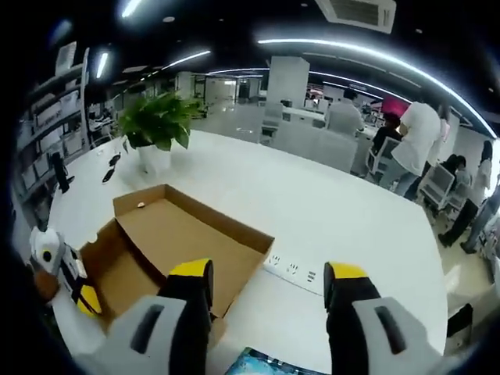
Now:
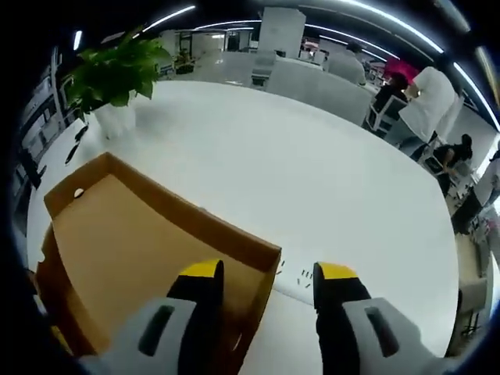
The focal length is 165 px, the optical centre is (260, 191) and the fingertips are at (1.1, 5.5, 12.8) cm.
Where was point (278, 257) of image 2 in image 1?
[272, 243]
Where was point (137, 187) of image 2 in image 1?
[189, 208]
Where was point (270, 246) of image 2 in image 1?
[268, 236]
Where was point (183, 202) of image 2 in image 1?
[222, 215]
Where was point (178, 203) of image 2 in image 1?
[219, 215]
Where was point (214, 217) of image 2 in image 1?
[238, 224]
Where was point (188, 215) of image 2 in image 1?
[225, 222]
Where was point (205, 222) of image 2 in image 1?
[235, 225]
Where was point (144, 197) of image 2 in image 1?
[192, 213]
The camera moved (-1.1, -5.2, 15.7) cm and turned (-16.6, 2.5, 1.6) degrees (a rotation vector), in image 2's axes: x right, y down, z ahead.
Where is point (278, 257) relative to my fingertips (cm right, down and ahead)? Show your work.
Same point in image 1: (272, 243)
Lens distortion: small
Corrected for the turn = (272, 243) rotated by (16.6, -2.5, -1.6) degrees = (265, 193)
Shift in y = 193 - 257 = -64 px
Pixels from centre = 193 - 191 = 2 px
Depth = (focal length * move down - pixels from centre * move ahead) / shift = (165 * (-5.2) - 2 * 15.7) / (-64) = (-858 - 31.4) / (-64) = -889.4 / (-64) = 13.9 cm
Right of the camera ~ 1.6 cm
Down from the camera ~ 5.9 cm
From the fingertips = (right, down, depth) - fingertips = (1.6, 5.9, 13.9) - (1.1, 5.5, 12.8) = (0.5, 0.4, 1.1) cm
Between the fingers? maybe
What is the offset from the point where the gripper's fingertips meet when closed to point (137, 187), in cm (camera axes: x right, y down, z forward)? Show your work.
Same point in image 1: (189, 208)
Lens distortion: too large to triangulate
Depth ~ 17.8 cm
Right of the camera ~ -16.7 cm
Down from the camera ~ -0.5 cm
From the fingertips = (right, down, depth) - fingertips = (-16.7, -0.5, 17.8) - (1.1, 5.5, 12.8) = (-17.8, -6.0, 5.0) cm
Between the fingers? no
